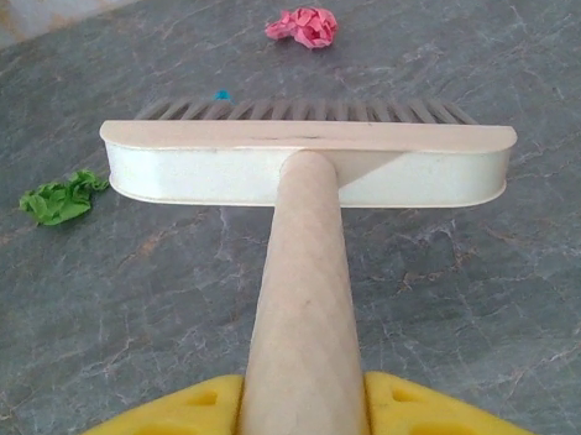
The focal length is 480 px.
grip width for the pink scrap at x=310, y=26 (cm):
3
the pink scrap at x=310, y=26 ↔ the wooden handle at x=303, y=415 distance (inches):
14
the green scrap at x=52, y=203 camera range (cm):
39
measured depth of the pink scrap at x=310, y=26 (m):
0.39
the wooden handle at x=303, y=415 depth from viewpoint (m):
0.07
